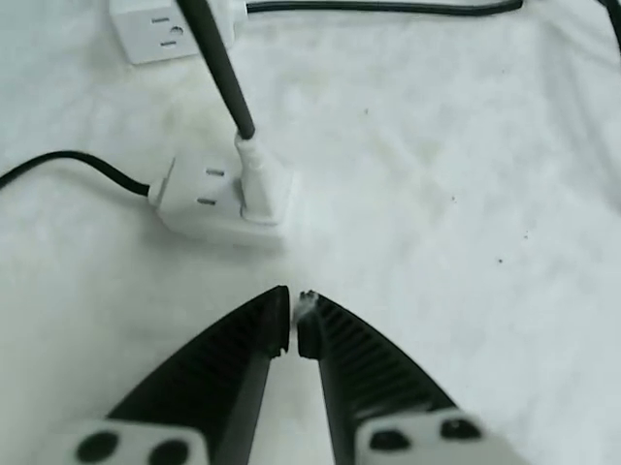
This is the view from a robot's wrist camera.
Of the two, the spot at (196, 369) and the spot at (615, 150), which is closest to the camera?
=> The spot at (196, 369) is the nearer one.
What is the depth value of the spot at (613, 447)?
=> It's roughly 140 millimetres from the lens.
What's the camera's distance to the spot at (537, 384)?
=> 147 millimetres.
What's the depth to the spot at (428, 130)?
=> 180 millimetres.
distance from the spot at (329, 103) to the spot at (613, 447)?
=> Best guess: 158 millimetres.
